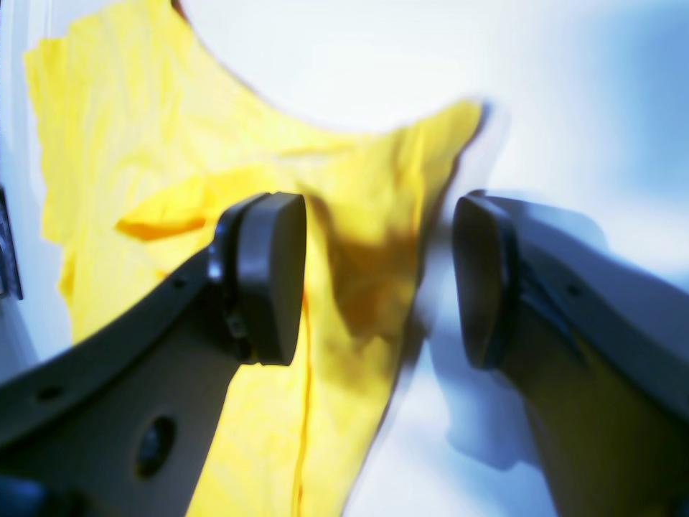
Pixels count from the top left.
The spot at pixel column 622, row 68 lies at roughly 89 millimetres from the camera.
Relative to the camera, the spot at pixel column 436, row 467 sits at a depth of 143 millimetres.
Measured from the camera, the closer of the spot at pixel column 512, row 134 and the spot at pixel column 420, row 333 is the spot at pixel column 512, row 134.
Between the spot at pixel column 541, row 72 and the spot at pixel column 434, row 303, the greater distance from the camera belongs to the spot at pixel column 434, row 303.
